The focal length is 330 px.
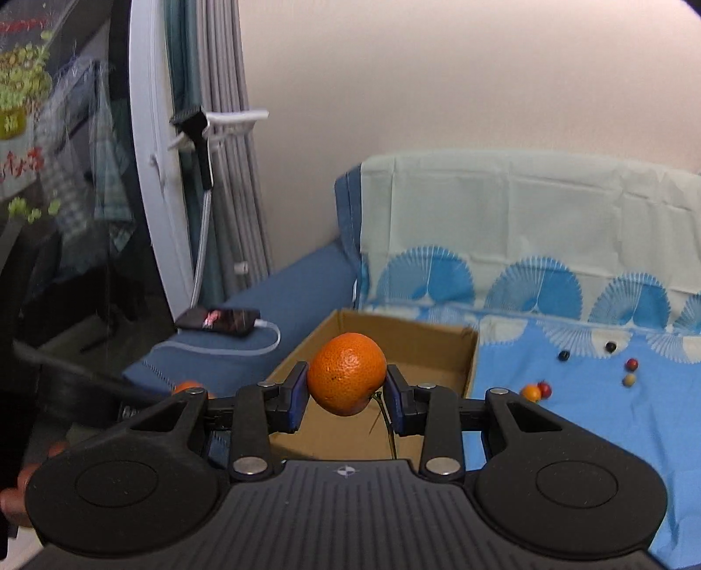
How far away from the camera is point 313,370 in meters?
0.127

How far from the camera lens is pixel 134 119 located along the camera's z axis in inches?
35.71

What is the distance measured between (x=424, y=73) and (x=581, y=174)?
546 millimetres

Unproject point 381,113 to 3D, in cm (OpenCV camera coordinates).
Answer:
(10.8, -57.3, 92.9)

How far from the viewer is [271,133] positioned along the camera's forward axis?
112.1cm

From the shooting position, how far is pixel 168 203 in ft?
3.607

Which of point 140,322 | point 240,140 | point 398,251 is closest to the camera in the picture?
point 398,251

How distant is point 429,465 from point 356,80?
3.701 ft

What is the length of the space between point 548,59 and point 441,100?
1.239 ft

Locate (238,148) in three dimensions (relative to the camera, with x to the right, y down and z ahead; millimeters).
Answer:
(-403, -532, 1078)

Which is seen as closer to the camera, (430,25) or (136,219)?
(430,25)

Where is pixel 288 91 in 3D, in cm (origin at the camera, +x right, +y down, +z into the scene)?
(-21.6, -73.6, 102.3)

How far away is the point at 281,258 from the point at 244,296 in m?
0.660

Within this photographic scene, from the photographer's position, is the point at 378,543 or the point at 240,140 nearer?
the point at 378,543

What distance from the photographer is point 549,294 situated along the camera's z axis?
28.74 inches

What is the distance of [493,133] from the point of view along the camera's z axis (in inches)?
31.88

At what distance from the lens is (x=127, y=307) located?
4.887 ft

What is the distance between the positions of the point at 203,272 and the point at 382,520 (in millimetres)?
1112

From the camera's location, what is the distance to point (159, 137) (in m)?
0.984

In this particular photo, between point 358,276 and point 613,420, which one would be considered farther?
point 358,276

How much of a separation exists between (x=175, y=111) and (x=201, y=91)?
113 millimetres

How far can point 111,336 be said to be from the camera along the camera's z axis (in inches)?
58.66

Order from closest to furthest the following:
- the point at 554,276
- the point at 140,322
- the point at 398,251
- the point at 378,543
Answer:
the point at 378,543, the point at 554,276, the point at 398,251, the point at 140,322
